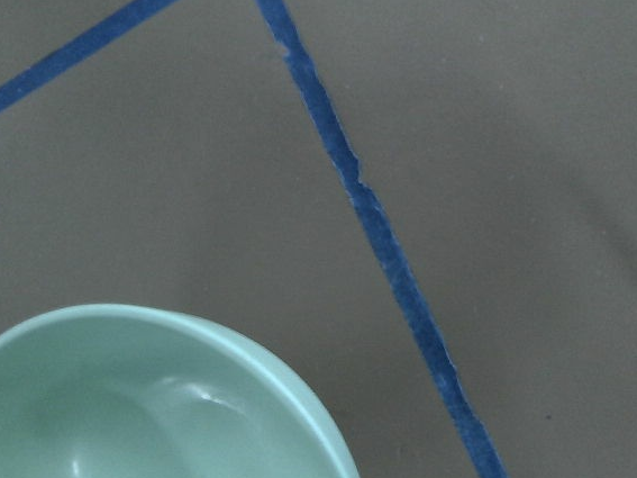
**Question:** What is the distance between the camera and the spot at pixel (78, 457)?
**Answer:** about 19.6 cm

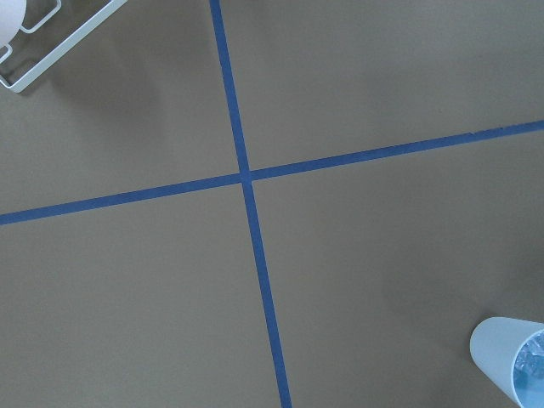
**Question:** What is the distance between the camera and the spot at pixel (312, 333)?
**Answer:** about 38.8 cm

